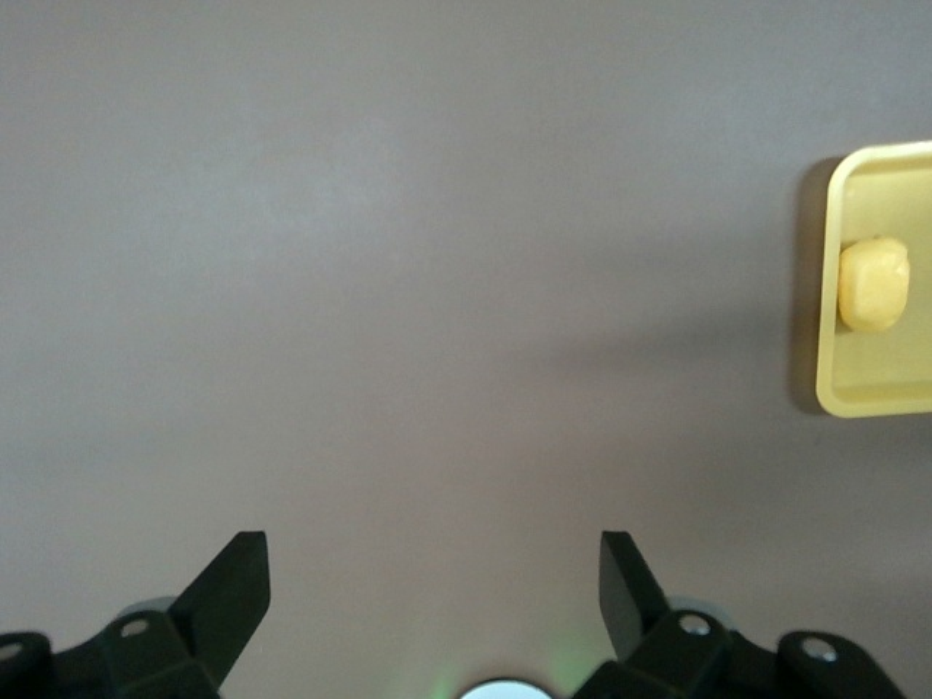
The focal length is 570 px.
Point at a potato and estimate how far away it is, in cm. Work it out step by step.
Position in the image: (875, 284)
Edges: (873, 239), (873, 331)
Span in the image = 331 − 239 = 92 px
True span ≈ 8.7 cm
Depth = focal length × true span ÷ span in the image = 570 × 8.7 ÷ 92 = 53.9 cm
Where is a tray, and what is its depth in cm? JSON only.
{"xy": [875, 393], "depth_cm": 56.9}
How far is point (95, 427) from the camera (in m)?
0.624
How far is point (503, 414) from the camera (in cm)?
59.8
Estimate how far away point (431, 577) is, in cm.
64.4
